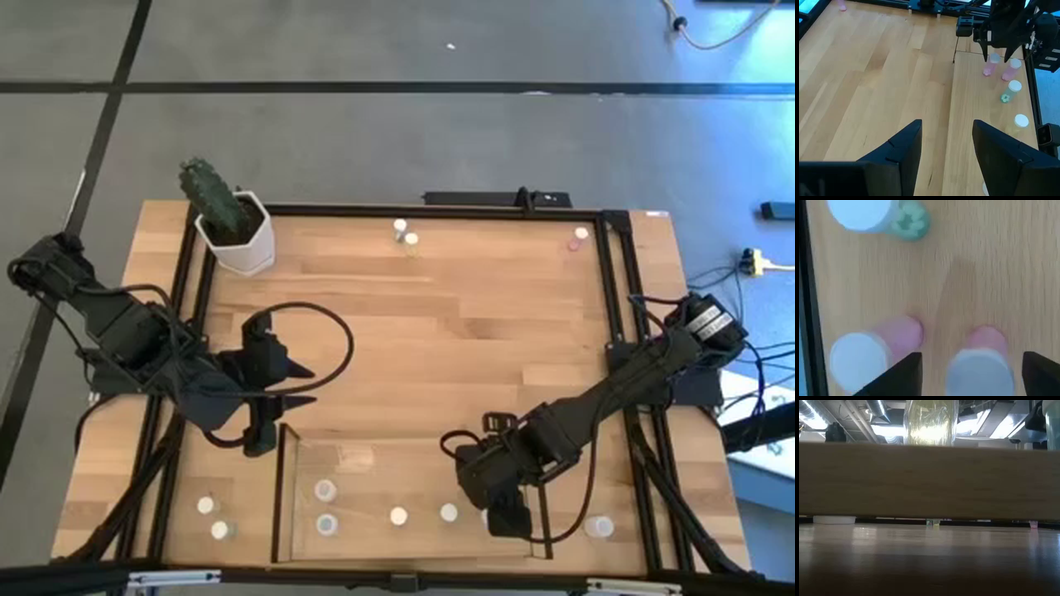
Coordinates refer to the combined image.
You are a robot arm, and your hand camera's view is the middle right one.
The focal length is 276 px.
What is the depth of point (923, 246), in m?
0.162
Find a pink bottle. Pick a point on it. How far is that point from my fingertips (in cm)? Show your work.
Where the fingertips would meet: at (978, 365), depth ≈ 10.9 cm
Pink bottle: at (978, 374), depth ≈ 10.1 cm
Ahead = object depth − fingertip depth = 10.1 − 10.9 = -0.8 cm
Right of the fingertips ≈ -0.1 cm
Down from the fingertips ≈ 0.2 cm
Straight-line distance = √(ahead² + right² + down²) = √((-0.8)² + (-0.1)² + 0.2²) = 0.8 cm
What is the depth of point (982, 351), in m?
0.102
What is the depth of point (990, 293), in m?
0.159
